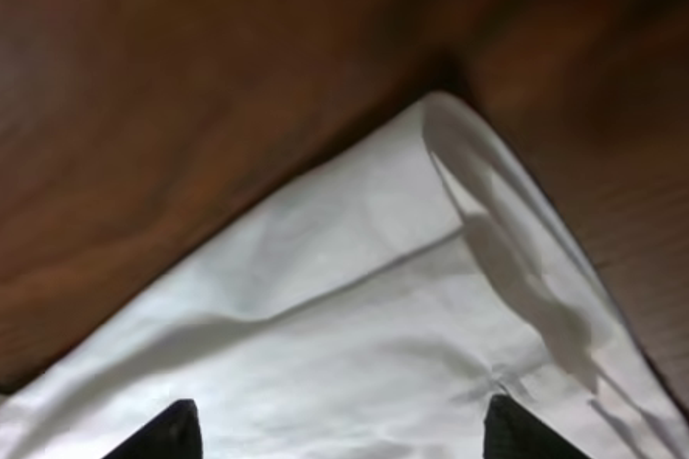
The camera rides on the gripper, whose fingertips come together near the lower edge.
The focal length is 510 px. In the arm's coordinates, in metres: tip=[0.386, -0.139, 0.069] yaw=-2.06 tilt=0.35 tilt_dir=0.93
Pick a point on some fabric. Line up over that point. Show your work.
Fabric: at (393, 300)
Going straight down, the gripper lands at: (414, 294)
Gap right in the image ~ -0.006 m
Gap up in the image ~ -0.003 m
Image right, in the arm's axes = (cos(yaw), sin(yaw)) = (cos(-2.06), sin(-2.06)) = (-0.470, -0.883)
Image up, in the arm's axes = (-sin(yaw), cos(yaw)) = (0.883, -0.470)
Move = gap right * image right + gap up * image up = -0.006 * (-0.470, -0.883) + (-0.003) * (0.883, -0.470) = (0.000, 0.007) m
Target = tip + move = (0.386, -0.139) + (0.000, 0.007) = (0.386, -0.132) m
Length of the move = sqrt(0.000**2 + 0.007**2) = 0.007 m
Lined up to begin with (within 0.02 m)? 0.007 < 0.02, so yes
